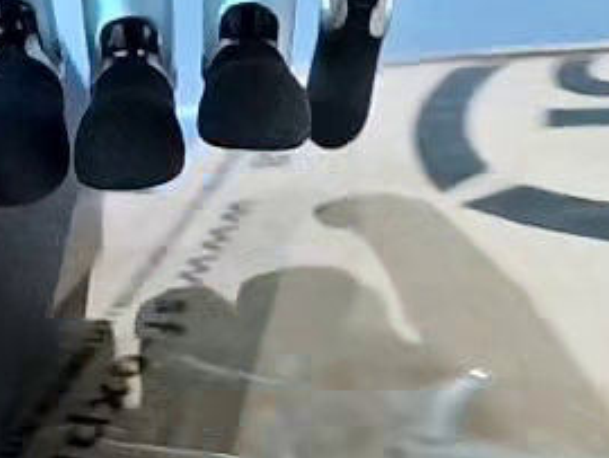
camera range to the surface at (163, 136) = 0.105 m.
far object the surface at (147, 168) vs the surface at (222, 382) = The surface at (222, 382).
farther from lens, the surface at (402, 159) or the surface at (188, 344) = The surface at (402, 159).
